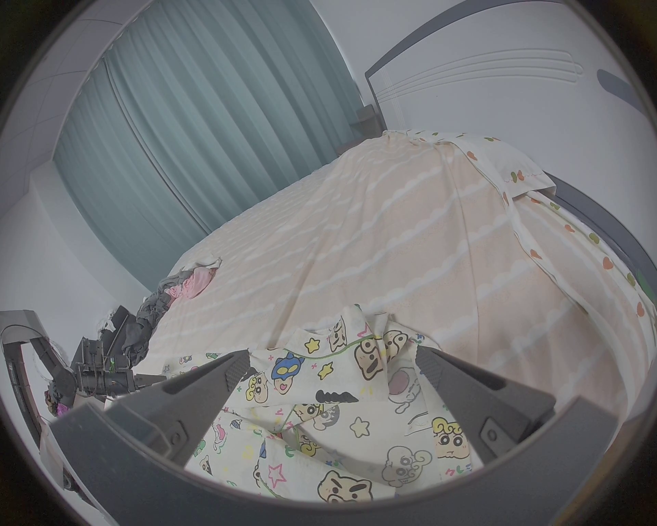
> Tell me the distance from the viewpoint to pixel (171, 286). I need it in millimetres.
In this image, the depth of pixel (171, 286) is roughly 656 millimetres.
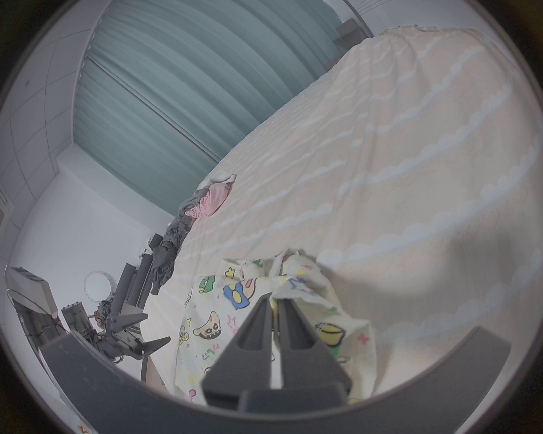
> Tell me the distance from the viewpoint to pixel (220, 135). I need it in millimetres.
In this image, the depth of pixel (220, 135) is roughly 1308 millimetres.
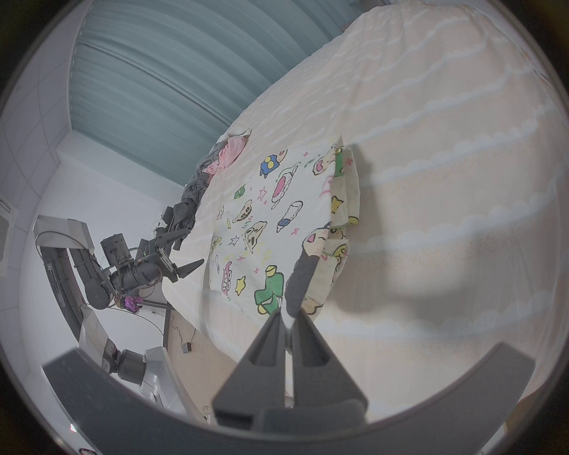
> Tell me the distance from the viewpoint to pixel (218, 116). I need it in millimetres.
In this image, the depth of pixel (218, 116) is roughly 1317 millimetres.
